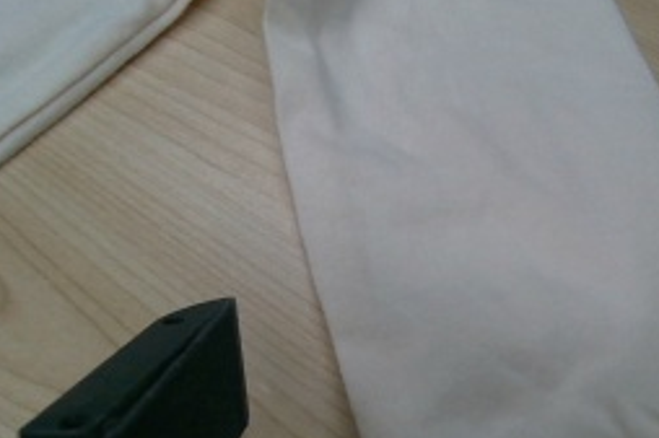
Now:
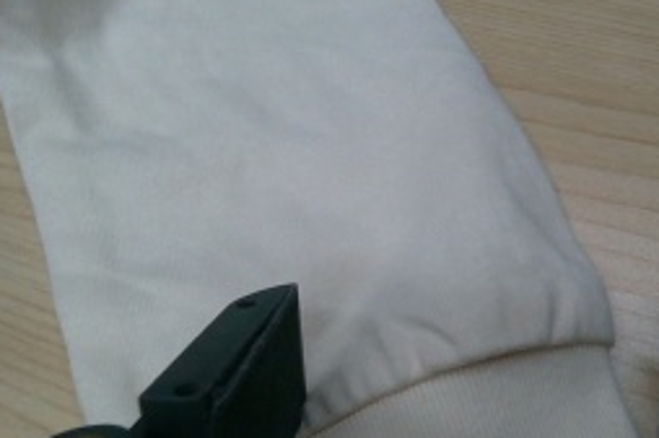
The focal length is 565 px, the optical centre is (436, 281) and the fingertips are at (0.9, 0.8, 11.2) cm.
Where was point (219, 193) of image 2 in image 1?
[463, 229]
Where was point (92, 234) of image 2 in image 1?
[348, 241]
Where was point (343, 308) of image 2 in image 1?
[574, 371]
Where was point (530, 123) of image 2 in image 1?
out of view
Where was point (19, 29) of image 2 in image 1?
[296, 11]
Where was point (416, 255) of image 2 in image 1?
[645, 340]
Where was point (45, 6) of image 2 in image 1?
out of view
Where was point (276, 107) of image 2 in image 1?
[515, 155]
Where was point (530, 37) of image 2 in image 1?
out of view
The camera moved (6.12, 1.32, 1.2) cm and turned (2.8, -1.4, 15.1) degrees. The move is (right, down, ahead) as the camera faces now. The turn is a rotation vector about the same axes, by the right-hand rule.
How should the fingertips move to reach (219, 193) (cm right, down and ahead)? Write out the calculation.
In image 1: (463, 229)
Lens distortion: small
Without the rotation = (463, 229) rotated by (-2.8, 1.4, -15.1) degrees = (466, 249)
Shift in x = 466 - 219 = 247 px
Pixels from centre = 466 - 436 = 30 px
Depth = (focal length * move right - pixels from centre * move ahead) / shift = (565 * 6.12 - 30 * 1.2) / 247 = (3457.8 - 36) / 247 = 3421.8 / 247 = 13.9 cm
Right of the camera = (x - centre x) * depth / focal length = (219 - 436) * 13.9 / 565 = -5.3 cm
Down from the camera = (y - centre y) * depth / focal length = (193 - 281) * 13.9 / 565 = -2.2 cm
From the fingertips = (right, down, depth) - fingertips = (-5.3, -2.2, 13.9) - (0.9, 0.8, 11.2) = (-6.2, -3.0, 2.7) cm
Would closing now pinch that exact spot? no
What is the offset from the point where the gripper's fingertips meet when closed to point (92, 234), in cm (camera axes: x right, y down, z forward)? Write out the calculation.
In image 1: (348, 241)
Lens distortion: small
Without the rotation = (348, 241) rotated by (-2.8, 1.4, -15.1) degrees = (358, 291)
Shift in x = 358 - 92 = 266 px
Pixels from centre = 358 - 436 = -78 px
Depth = (focal length * move right - pixels from centre * move ahead) / shift = (565 * 6.12 - (-78) * 1.2) / 266 = (3457.8 - (-93.6)) / 266 = 3551.4 / 266 = 13.4 cm
Right of the camera = (x - centre x) * depth / focal length = (92 - 436) * 13.4 / 565 = -8.2 cm
Down from the camera = (y - centre y) * depth / focal length = (234 - 281) * 13.4 / 565 = -1.1 cm
From the fingertips = (right, down, depth) - fingertips = (-8.2, -1.1, 13.4) - (0.9, 0.8, 11.2) = (-9.1, -1.9, 2.2) cm
Would closing now pinch that exact spot? no
